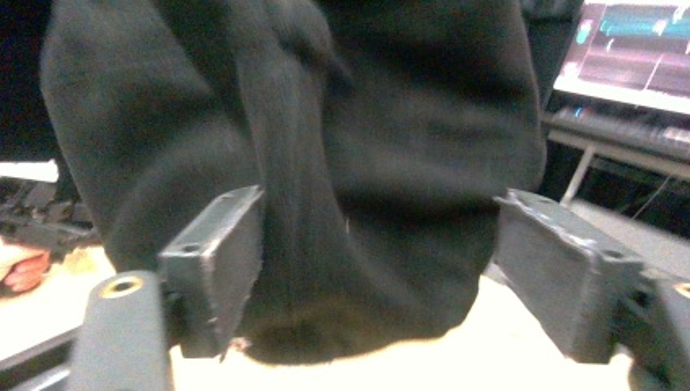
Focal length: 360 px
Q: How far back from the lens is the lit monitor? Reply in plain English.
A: It's 5 ft away.
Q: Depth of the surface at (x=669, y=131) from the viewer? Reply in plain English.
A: Close to 4 ft.
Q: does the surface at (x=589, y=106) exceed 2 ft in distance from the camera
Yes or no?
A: yes
